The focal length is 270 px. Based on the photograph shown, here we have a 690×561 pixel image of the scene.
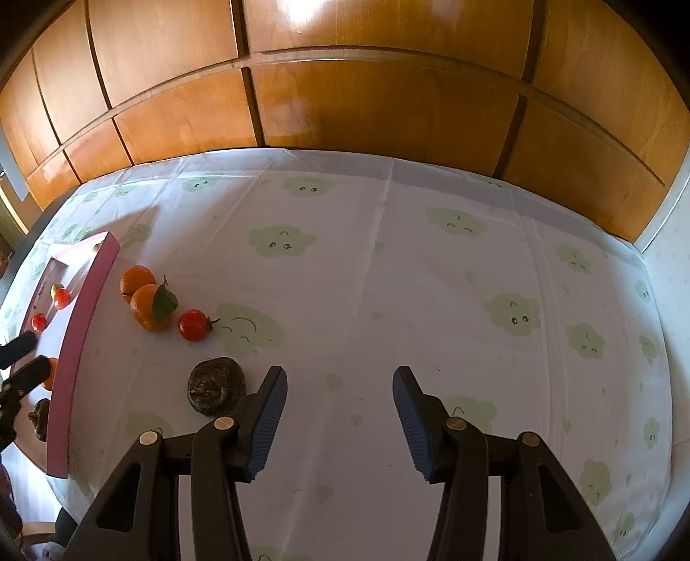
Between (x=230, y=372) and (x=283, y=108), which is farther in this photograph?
(x=283, y=108)

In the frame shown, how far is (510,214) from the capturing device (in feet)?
0.915

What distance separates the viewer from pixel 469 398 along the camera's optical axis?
0.172 metres

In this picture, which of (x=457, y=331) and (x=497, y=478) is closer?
(x=497, y=478)

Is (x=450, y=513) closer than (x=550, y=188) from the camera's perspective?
Yes

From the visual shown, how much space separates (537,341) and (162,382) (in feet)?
1.078

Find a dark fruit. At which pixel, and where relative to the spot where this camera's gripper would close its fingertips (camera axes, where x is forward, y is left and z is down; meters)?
[215, 386], offset (0.026, 0.083, 0.019)

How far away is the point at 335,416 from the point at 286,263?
0.458ft

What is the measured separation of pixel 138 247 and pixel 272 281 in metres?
0.199

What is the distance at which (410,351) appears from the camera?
0.634ft

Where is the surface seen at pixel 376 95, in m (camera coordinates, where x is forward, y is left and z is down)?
(0.274, -0.050, -0.275)

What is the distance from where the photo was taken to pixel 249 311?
0.695 feet

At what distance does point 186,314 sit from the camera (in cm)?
18.7

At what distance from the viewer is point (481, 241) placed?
25.2 cm

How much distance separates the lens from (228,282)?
8.94 inches

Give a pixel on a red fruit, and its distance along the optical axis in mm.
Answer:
(194, 325), 184 mm

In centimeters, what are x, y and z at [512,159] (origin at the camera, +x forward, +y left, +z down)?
(28.8, -25.5, -20.8)

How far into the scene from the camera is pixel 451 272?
0.758 feet

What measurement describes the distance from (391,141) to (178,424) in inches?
16.39
